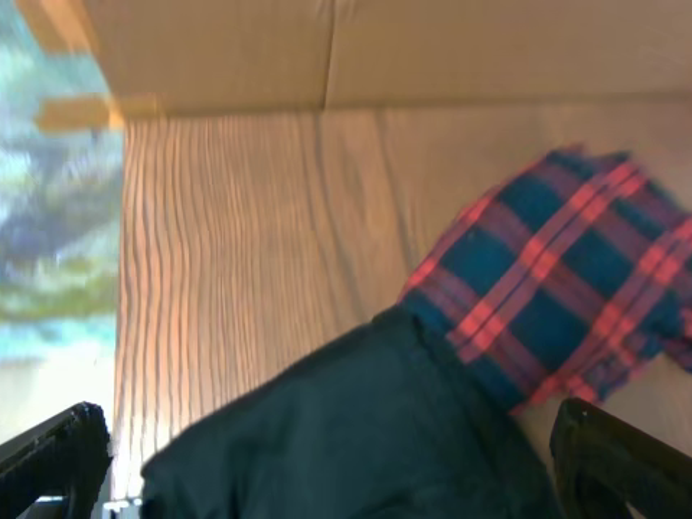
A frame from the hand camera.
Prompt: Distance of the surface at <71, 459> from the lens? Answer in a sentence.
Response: I'd say 8.3 centimetres.

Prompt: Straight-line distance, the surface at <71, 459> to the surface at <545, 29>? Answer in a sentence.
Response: That's roughly 51.4 centimetres.

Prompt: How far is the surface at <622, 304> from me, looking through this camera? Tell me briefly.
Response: Maybe 39.2 centimetres.

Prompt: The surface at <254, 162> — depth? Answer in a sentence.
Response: The surface at <254, 162> sits about 46.6 centimetres away.

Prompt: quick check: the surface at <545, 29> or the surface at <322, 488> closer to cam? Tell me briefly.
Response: The surface at <322, 488>, I think.

